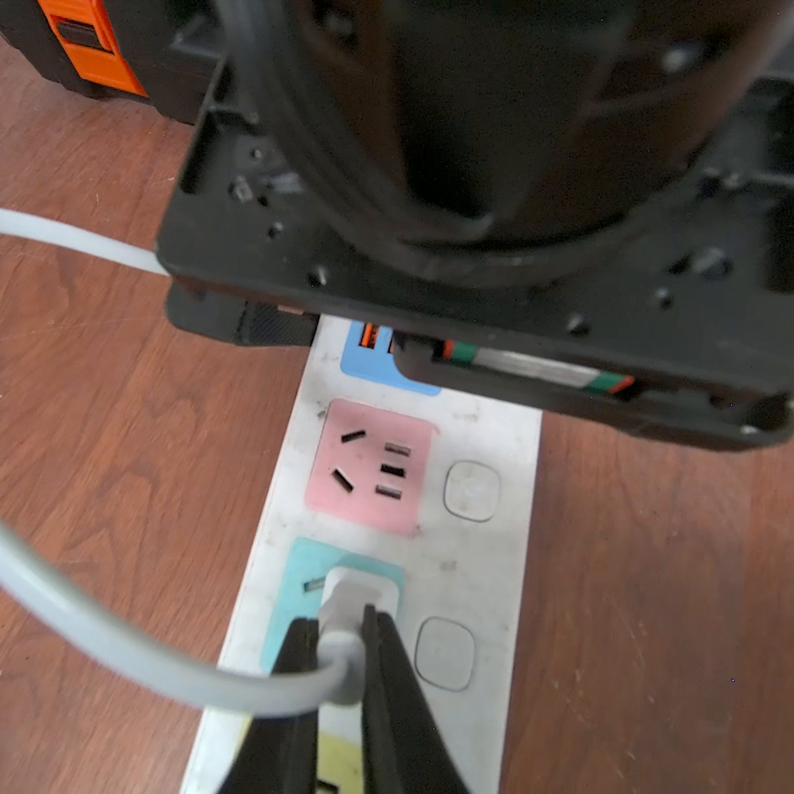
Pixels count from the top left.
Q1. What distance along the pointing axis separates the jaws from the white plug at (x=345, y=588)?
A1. Approximately 13mm.

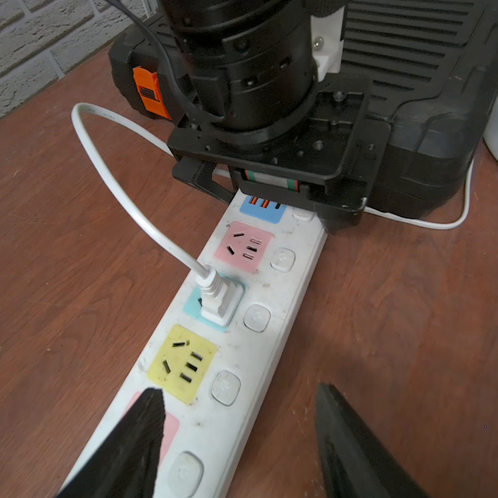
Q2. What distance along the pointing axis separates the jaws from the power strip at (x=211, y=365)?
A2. Approximately 48mm.

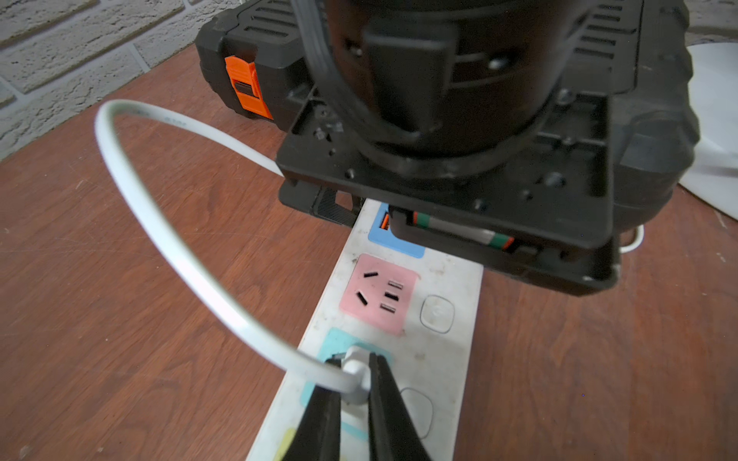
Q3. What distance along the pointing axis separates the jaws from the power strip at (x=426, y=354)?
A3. Approximately 19mm.

